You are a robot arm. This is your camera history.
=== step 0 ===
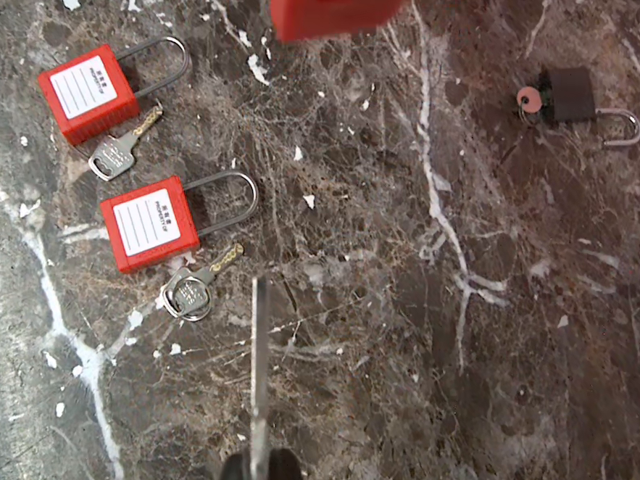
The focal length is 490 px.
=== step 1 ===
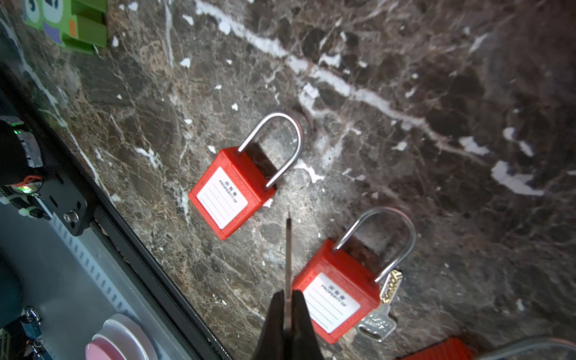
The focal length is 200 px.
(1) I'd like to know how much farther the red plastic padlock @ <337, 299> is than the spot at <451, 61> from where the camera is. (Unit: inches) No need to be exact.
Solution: 1 inch
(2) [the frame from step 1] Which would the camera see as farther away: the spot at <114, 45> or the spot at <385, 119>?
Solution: The spot at <114, 45>
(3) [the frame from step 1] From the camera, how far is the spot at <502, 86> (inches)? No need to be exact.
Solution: 3 inches
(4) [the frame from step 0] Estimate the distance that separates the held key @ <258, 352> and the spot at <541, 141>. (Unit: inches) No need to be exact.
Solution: 9 inches
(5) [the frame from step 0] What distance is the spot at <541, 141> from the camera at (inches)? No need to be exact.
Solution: 13 inches
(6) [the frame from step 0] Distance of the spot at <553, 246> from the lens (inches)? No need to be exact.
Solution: 13 inches
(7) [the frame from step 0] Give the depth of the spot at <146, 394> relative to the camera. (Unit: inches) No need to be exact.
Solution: 10 inches
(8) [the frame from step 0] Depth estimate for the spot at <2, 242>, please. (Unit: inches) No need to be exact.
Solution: 10 inches
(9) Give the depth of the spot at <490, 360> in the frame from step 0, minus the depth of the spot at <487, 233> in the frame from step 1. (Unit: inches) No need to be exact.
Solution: 8 inches
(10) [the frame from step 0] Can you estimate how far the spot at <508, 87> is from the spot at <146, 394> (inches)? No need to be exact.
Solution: 11 inches
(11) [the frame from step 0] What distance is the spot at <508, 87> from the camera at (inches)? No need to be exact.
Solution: 13 inches
